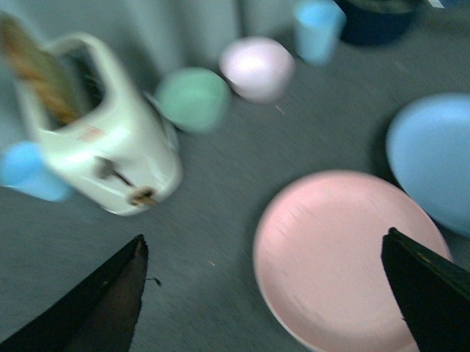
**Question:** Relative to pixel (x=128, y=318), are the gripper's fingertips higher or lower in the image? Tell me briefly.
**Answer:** The gripper's fingertips are higher in the image.

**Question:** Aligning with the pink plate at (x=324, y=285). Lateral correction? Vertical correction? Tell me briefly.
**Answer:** 10.3cm right and 22.7cm down, roughly.

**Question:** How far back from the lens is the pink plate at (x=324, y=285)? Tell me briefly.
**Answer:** Estimated at 36.5cm.

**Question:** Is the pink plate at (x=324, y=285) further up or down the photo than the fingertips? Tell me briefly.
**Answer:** The pink plate at (x=324, y=285) is further down in the photo.

